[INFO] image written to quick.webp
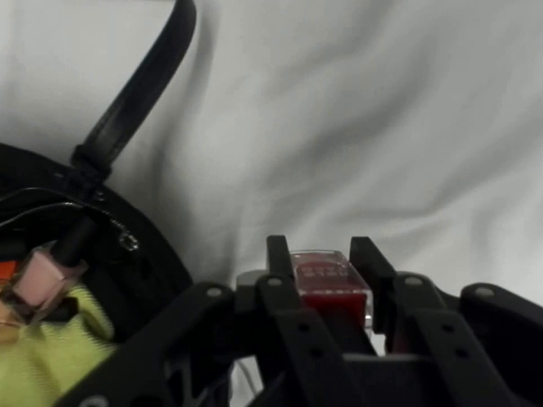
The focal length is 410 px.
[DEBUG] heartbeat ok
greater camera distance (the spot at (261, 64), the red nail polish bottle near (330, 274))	The spot at (261, 64)
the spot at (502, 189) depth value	28.6 centimeters
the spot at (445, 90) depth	26.6 centimeters
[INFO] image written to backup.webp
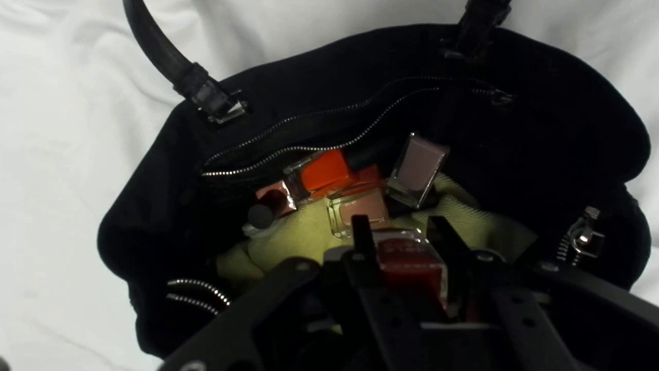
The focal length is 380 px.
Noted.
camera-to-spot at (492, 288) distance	10.2 centimeters
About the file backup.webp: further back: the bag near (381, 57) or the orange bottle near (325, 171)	The orange bottle
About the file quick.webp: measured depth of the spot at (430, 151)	27.8 centimeters
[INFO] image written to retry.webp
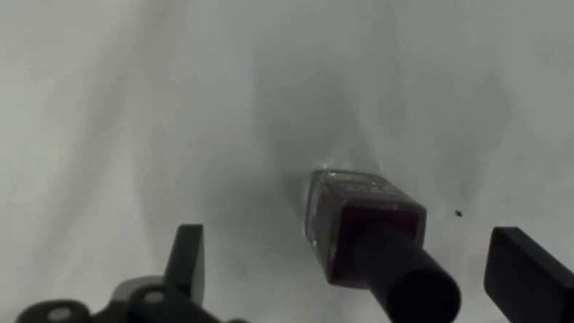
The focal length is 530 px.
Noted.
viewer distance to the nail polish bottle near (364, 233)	15.3 centimeters
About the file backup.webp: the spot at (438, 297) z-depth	13.6 centimeters
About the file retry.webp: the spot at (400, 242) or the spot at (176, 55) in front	The spot at (400, 242)
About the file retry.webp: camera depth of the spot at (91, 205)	19.0 centimeters
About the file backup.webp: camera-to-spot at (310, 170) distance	25.1 centimeters
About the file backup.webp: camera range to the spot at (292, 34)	27.4 centimeters
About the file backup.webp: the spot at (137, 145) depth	32.0 centimeters
